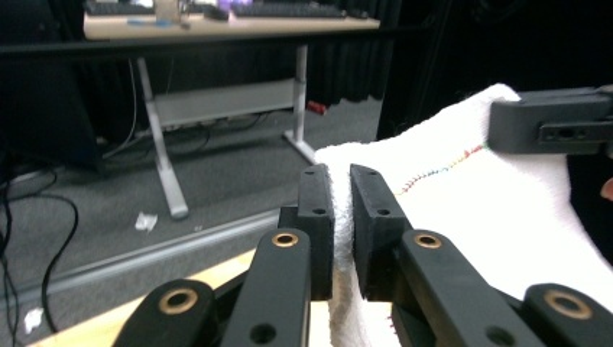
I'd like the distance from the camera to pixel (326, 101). Approx. 95.0 inches
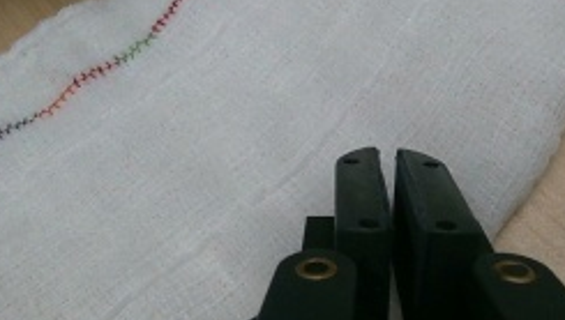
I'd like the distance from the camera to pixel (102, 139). Approx. 5.9 inches
